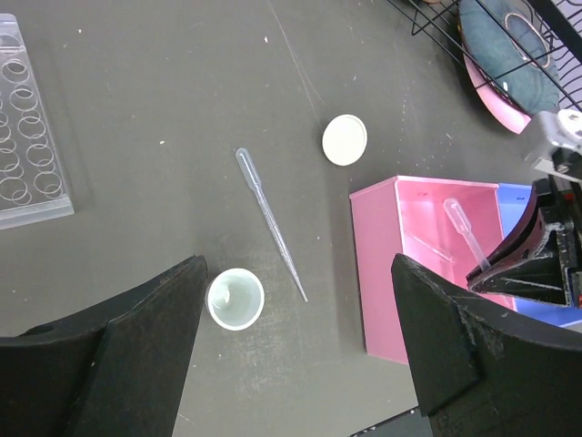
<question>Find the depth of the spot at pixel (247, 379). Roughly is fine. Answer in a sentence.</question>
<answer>The spot at pixel (247, 379) lies at roughly 301 mm from the camera.</answer>
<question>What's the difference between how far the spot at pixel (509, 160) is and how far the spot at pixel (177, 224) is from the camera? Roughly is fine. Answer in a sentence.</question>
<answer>Along the optical axis, the spot at pixel (509, 160) lies beyond the spot at pixel (177, 224) by 245 mm.</answer>
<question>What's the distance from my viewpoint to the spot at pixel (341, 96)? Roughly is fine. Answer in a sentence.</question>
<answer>From where the picture was taken, the spot at pixel (341, 96) is about 401 mm away.</answer>
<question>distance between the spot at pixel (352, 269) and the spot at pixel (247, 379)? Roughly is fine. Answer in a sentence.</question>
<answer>Measured point to point, the spot at pixel (352, 269) and the spot at pixel (247, 379) are 148 mm apart.</answer>
